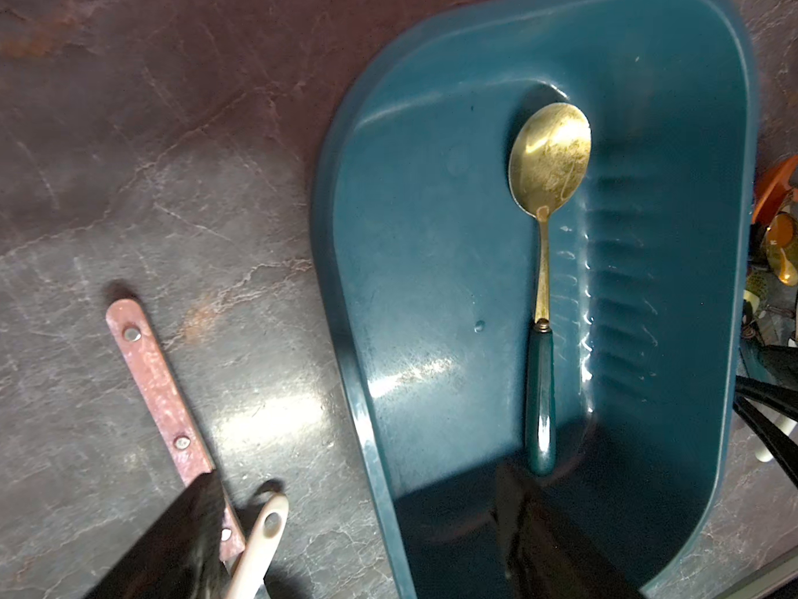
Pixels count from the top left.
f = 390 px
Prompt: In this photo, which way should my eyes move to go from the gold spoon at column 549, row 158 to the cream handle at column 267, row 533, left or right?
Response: Left

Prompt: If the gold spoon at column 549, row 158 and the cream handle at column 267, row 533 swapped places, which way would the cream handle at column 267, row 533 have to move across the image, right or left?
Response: Right

